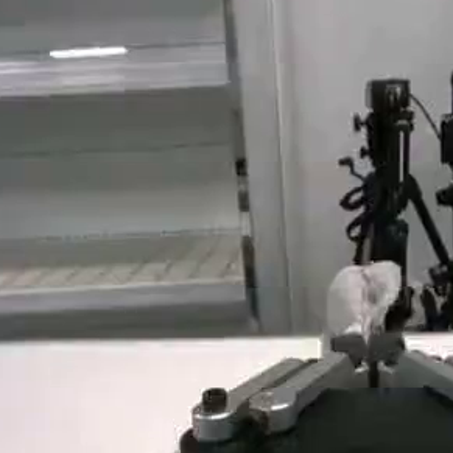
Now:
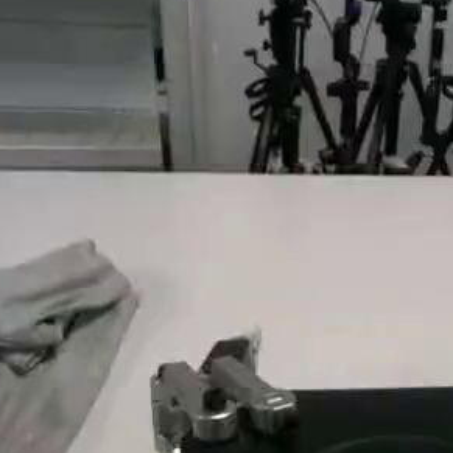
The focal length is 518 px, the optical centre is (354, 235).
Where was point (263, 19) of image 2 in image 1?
[359, 124]
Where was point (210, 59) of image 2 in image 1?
[302, 169]
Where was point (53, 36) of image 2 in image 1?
[143, 160]
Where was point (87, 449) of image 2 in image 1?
out of view
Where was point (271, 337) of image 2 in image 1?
out of view
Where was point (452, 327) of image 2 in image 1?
out of view
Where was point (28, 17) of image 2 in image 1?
[120, 144]
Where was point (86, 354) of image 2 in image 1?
out of view
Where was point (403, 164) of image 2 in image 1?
out of view
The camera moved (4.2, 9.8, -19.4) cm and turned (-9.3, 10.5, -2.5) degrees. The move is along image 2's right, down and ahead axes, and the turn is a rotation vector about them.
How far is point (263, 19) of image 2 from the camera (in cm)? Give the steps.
Same point in image 1: (359, 124)
Lens distortion: small
Corrected for the turn = (359, 124) rotated by (9.3, -10.5, 2.5) degrees = (268, 28)
Disparity in y = 28 − 19 = 9 px, too small to triangulate
Depth by eye ≈ 115.5 cm
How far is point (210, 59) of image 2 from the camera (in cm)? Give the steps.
Same point in image 1: (302, 169)
Lens distortion: small
Corrected for the turn = (302, 169) rotated by (9.3, -10.5, 2.5) degrees = (204, 72)
Disparity in y = 72 − 59 = 13 px
Pixels from centre = 72 − 235 = -163 px
Depth = (focal length × move down − pixels from centre × move ahead) / disparity = (518 × 9.8 − (-163) × (-19.4)) / 13 = (5076.4 − 3162.2) / 13 = 1914.2 / 13 = 147.2 cm
